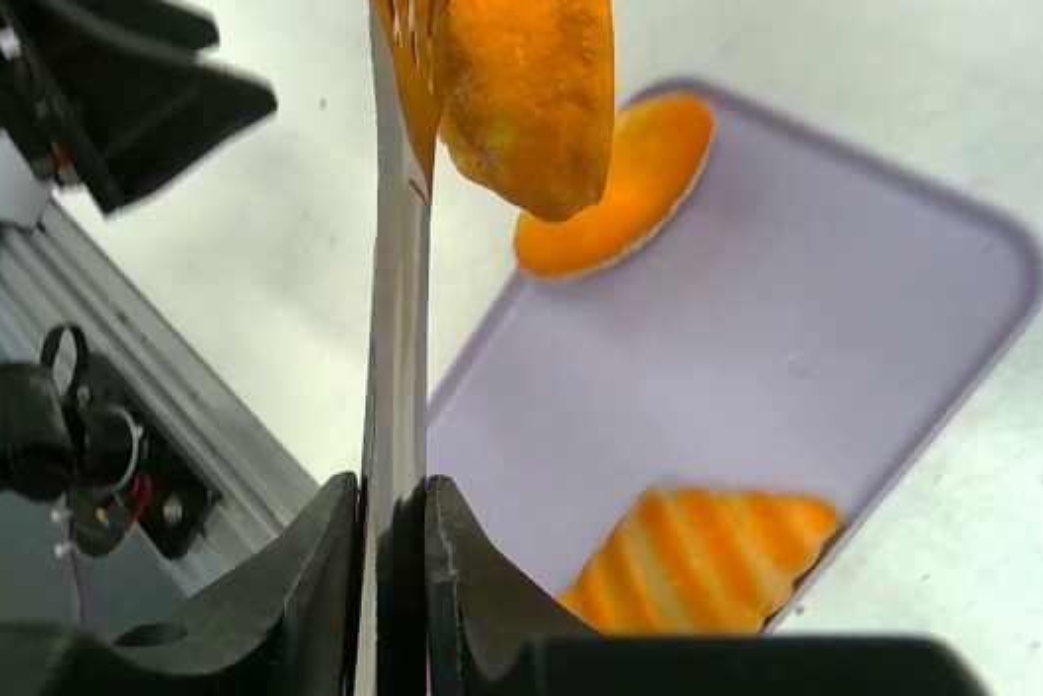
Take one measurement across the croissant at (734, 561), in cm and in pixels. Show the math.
Actual size ~ 10.2 cm
Edges: (589, 561), (814, 561)
Size in pixels = 814 - 589 = 225 px
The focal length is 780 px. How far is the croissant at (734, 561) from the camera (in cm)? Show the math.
Depth = focal length * actual size / size in pixels = 780 * 10.2 / 225 = 35.4 cm
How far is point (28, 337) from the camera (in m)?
0.725
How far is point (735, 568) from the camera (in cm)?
34.1
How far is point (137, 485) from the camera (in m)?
0.600
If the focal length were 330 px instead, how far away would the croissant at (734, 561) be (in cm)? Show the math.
Depth = focal length * actual size / size in pixels = 330 * 10.2 / 225 = 15.0 cm
